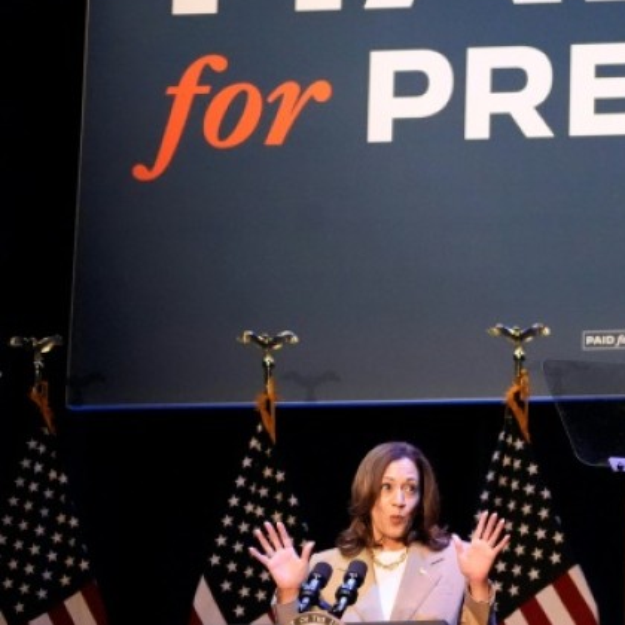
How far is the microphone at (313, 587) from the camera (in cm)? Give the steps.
Edge pixels: (320, 561), (310, 611)
Actual size across the line of sight ≈ 10.9 cm
Size in pixels = √((320 − 310)² + (611 − 561)²) = 51 px
Focal length ≈ 4430 px
Distance from the camera = focal length × actual size ÷ size in pixels = 4430 × 10.9 ÷ 51 = 946.8 cm
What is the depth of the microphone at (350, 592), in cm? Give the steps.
Edge pixels: (360, 560), (337, 618)
Actual size across the line of sight ≈ 13.5 cm
Size in pixels = √((360 − 337)² + (618 − 560)²) = 62 px
Distance from the camera = focal length × actual size ÷ size in pixels = 4430 × 13.5 ÷ 62 = 964.6 cm
